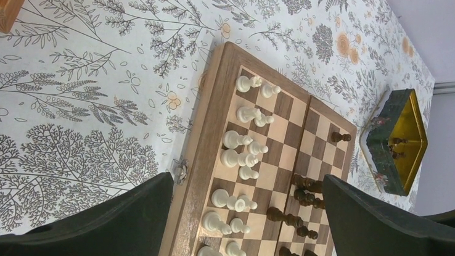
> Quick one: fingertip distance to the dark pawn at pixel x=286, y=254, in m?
0.235
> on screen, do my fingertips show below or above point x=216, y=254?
above
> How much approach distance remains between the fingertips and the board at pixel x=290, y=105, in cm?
17.9
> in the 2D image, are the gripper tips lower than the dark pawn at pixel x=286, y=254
no
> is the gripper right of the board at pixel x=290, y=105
no
